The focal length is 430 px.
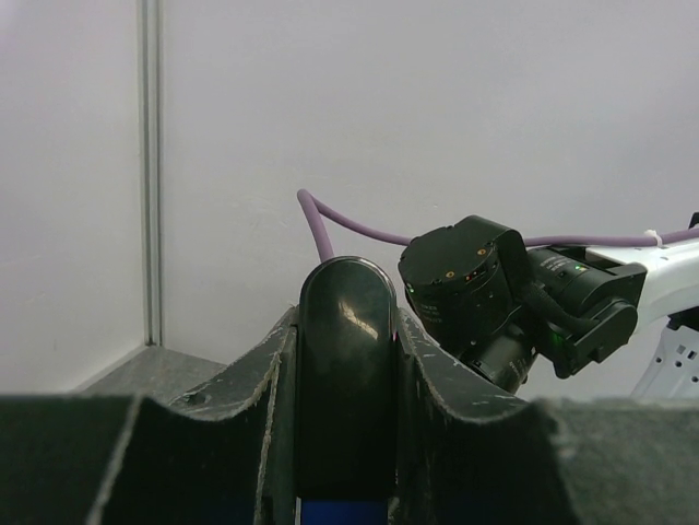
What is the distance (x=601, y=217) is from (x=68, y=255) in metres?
0.841

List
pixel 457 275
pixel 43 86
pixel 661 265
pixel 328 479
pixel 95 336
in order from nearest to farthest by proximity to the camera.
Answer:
1. pixel 328 479
2. pixel 457 275
3. pixel 661 265
4. pixel 43 86
5. pixel 95 336

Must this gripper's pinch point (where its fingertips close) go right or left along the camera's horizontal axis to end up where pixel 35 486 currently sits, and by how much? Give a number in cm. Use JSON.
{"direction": "left", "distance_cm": 2.0}

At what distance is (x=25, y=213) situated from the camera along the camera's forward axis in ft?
1.948

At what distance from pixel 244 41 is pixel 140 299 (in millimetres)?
532

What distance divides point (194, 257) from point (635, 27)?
81.3 centimetres

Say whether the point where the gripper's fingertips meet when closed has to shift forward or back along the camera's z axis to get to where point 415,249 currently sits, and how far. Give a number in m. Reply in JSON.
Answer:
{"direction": "forward", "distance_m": 0.109}

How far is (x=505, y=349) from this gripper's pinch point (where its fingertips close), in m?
0.154

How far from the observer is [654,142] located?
0.615 m

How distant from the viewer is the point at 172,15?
2.390ft

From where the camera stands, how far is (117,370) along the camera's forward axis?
30.70 inches

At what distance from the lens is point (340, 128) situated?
2.345ft

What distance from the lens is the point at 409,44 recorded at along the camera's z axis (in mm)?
657

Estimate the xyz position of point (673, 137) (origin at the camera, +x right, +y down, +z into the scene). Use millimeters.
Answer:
(456, -181, 608)

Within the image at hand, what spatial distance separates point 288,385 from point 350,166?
2.141 feet

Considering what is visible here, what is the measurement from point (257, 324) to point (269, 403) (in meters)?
0.797

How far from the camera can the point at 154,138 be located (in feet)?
2.565

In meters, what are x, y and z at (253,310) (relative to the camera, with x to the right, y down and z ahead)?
(-0.202, 0.092, 0.847)

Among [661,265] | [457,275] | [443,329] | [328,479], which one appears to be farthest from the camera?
[661,265]

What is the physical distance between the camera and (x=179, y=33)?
0.733 m

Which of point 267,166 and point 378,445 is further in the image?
point 267,166

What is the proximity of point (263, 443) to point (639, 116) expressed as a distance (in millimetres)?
724

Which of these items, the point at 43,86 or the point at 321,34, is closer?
the point at 43,86

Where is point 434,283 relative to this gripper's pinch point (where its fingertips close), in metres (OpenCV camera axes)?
(0.044, -0.009, 0.081)

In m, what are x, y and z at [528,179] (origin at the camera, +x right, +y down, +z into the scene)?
(0.270, -0.131, 0.669)

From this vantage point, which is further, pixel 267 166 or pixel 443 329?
pixel 267 166

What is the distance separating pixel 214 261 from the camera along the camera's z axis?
0.838 meters
